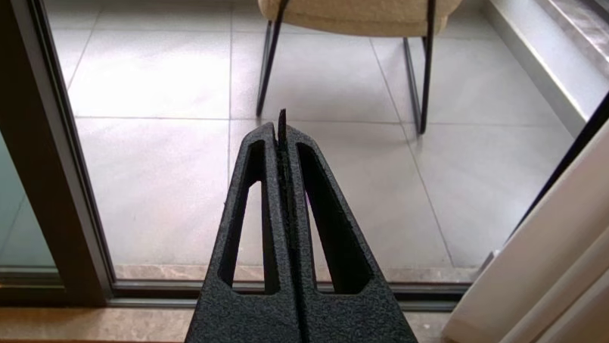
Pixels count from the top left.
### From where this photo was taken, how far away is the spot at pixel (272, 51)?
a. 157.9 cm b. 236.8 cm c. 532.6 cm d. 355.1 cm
a

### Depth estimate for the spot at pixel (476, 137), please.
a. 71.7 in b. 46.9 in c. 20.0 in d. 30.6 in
a

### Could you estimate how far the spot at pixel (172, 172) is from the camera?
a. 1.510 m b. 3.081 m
a

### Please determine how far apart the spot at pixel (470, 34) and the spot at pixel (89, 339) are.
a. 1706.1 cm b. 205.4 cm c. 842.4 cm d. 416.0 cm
b

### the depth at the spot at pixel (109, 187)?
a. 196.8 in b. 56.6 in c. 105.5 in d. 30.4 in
b

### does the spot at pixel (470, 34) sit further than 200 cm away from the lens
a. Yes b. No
a

